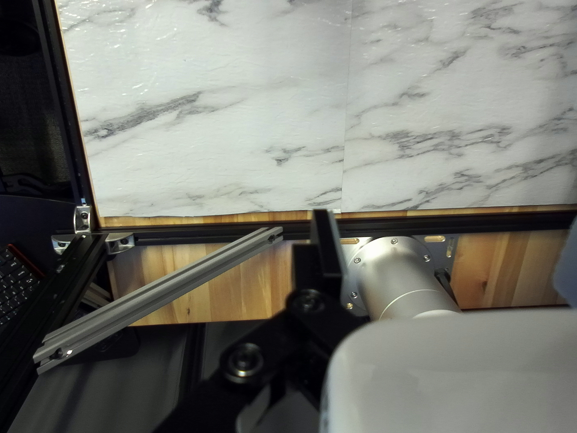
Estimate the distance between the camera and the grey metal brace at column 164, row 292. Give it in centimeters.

41.3

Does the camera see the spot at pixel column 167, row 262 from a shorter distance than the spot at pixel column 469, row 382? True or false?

false

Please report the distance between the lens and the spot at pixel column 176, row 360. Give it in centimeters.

99.5

